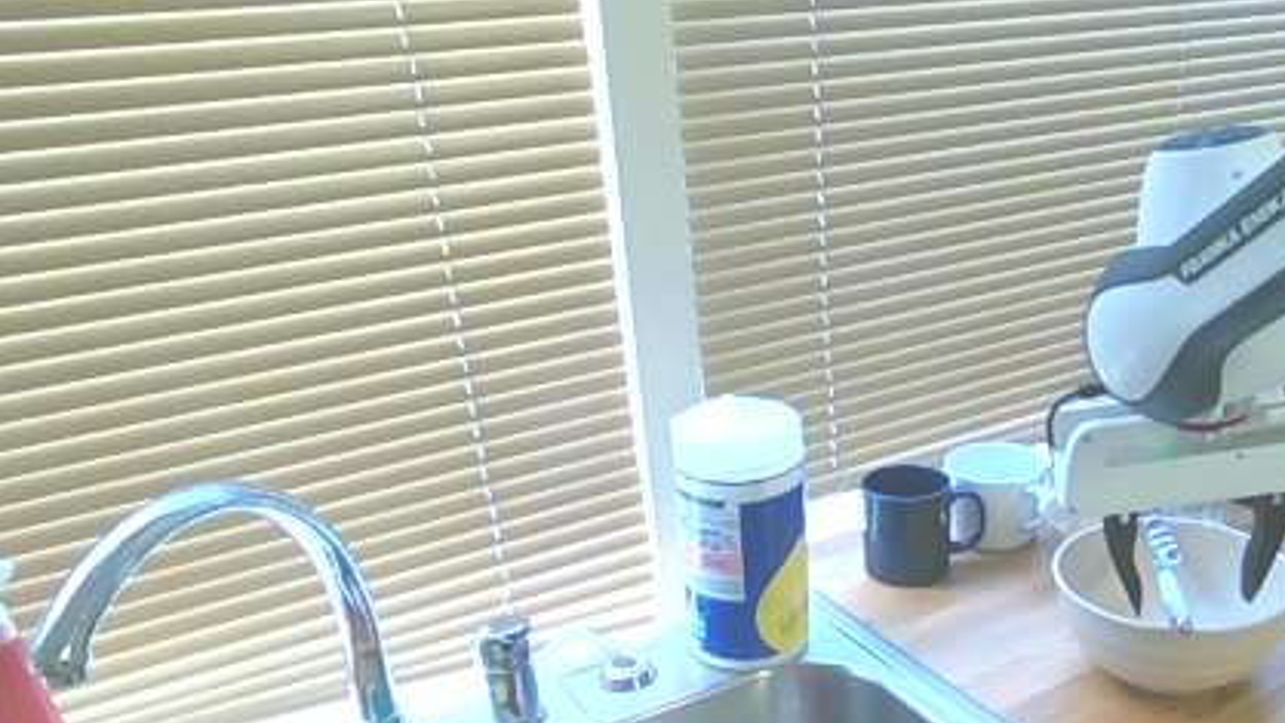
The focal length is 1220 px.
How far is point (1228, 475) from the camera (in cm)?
83.6
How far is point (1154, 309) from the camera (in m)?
0.64
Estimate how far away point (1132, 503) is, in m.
0.85
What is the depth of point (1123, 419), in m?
0.82
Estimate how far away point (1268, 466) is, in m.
0.83
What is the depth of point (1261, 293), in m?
0.57
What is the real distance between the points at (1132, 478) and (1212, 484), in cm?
5.6
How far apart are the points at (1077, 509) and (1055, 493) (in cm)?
1.8
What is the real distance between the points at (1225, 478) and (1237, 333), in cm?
26.4
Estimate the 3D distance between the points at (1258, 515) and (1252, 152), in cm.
27.1
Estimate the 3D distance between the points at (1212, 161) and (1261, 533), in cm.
28.9
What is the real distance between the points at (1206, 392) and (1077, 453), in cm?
18.1
